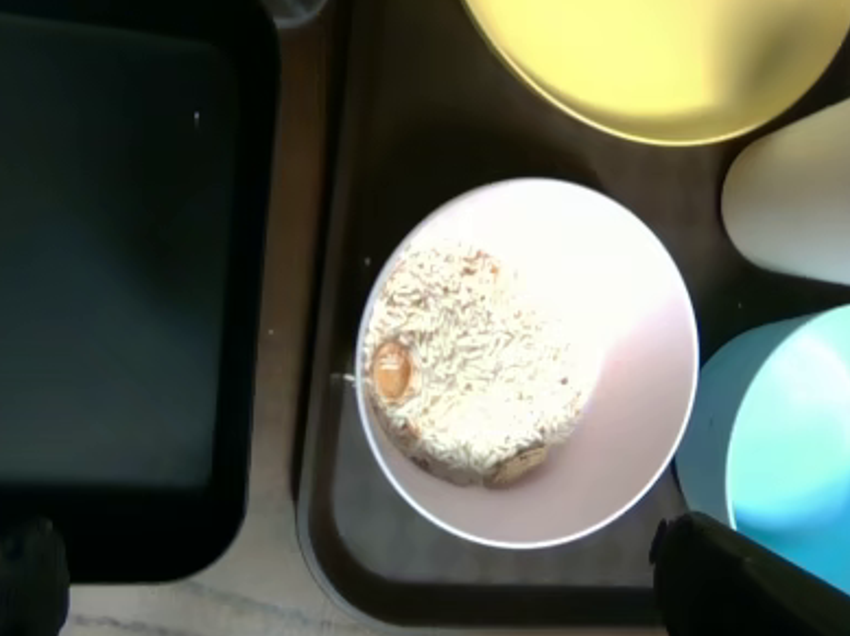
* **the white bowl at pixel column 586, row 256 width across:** 0.116m
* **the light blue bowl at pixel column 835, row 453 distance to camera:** 0.303m
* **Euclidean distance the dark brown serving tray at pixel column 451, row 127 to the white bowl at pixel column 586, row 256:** 0.069m
